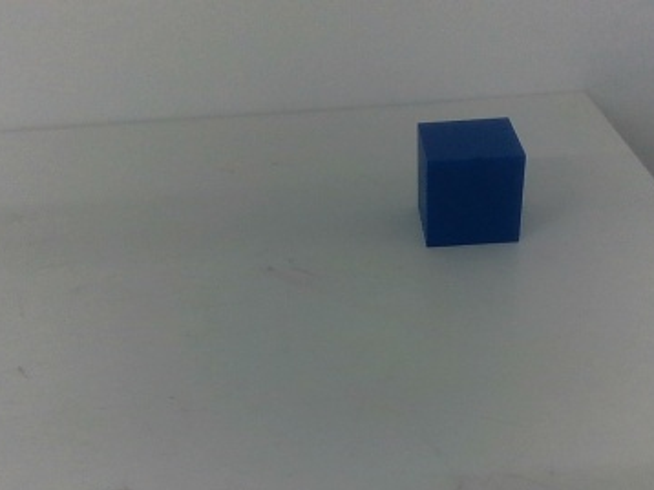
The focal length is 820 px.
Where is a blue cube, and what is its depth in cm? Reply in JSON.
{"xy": [472, 156], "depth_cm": 42.2}
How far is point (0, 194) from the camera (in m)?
0.54
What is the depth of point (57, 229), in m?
0.49
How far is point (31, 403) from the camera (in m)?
0.36
